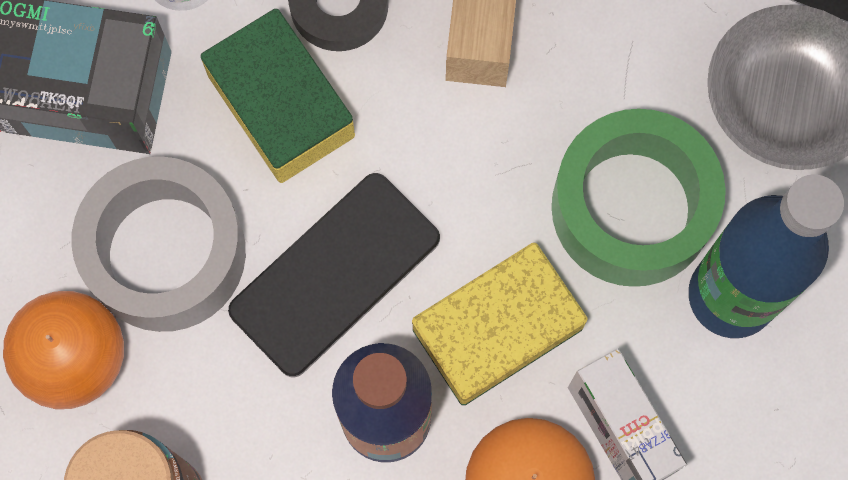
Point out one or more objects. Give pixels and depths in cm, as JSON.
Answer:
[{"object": "bottle", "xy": [765, 258], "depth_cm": 89.6}]

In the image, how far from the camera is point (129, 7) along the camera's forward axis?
111.1 centimetres

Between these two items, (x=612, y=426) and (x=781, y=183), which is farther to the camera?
(x=781, y=183)

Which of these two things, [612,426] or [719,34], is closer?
[612,426]

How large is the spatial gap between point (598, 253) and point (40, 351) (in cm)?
35.7

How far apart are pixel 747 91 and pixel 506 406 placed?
0.275 meters

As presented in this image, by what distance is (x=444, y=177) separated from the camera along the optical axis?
108.0cm

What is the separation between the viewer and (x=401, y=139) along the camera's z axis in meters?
1.087

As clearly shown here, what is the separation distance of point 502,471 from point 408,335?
0.440 ft

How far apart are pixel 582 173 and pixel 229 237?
23.2 centimetres

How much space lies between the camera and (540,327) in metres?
1.021

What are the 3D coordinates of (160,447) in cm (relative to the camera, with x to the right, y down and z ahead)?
(-15.1, 11.9, 91.0)

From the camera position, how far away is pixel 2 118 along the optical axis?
3.459 feet

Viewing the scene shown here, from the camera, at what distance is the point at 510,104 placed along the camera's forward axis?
109.3 cm

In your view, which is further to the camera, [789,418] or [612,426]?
[789,418]

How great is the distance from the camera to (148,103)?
1.054m

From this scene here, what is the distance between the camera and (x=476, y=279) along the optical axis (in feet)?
3.379

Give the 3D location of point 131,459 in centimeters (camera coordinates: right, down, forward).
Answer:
(-16.4, 12.3, 89.0)
